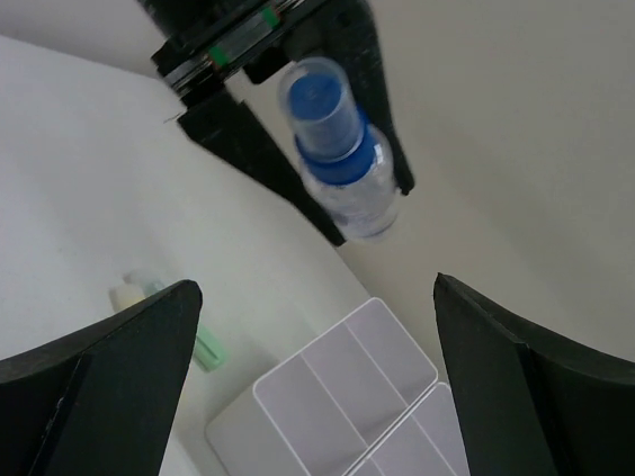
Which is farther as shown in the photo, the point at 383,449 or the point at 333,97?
the point at 383,449

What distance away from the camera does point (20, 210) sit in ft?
1.267

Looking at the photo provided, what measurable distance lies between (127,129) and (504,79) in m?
0.540

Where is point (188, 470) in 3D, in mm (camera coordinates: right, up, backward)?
(-95, -172, -332)

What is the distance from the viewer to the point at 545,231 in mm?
642

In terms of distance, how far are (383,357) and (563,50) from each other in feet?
1.674

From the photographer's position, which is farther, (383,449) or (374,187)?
(383,449)

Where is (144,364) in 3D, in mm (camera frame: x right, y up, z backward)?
(-41, -30, -107)

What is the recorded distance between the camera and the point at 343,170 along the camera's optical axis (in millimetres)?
135

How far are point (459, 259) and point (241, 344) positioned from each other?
1.319 ft

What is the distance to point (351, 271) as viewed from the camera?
0.743 meters

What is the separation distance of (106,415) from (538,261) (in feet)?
2.206

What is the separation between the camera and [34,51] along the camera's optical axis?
0.556 meters

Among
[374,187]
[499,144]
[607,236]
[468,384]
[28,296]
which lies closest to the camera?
[468,384]

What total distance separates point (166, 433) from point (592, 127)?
675 millimetres

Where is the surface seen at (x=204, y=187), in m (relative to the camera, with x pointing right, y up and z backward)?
(-0.154, 0.069, -0.610)

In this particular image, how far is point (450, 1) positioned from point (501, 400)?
73.2 cm

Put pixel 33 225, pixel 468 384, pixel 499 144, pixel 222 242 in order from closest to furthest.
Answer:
pixel 468 384, pixel 33 225, pixel 222 242, pixel 499 144

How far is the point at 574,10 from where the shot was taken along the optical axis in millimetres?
601

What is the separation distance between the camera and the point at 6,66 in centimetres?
50.0

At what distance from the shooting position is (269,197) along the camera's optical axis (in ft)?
2.364

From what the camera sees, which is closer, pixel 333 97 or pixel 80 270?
pixel 333 97

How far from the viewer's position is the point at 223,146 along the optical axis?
0.169 m
